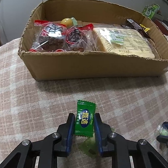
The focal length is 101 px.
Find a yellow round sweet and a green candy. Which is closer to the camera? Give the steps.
Yellow round sweet: at (66, 22), depth ≈ 15.9 cm
Green candy: at (85, 119), depth ≈ 11.8 cm
Compare the depths: 11.8 < 15.9
Answer: green candy
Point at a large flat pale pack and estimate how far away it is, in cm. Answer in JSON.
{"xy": [125, 42], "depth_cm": 13.8}
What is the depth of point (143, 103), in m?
0.146
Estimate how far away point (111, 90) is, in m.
0.146
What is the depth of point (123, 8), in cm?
16.8
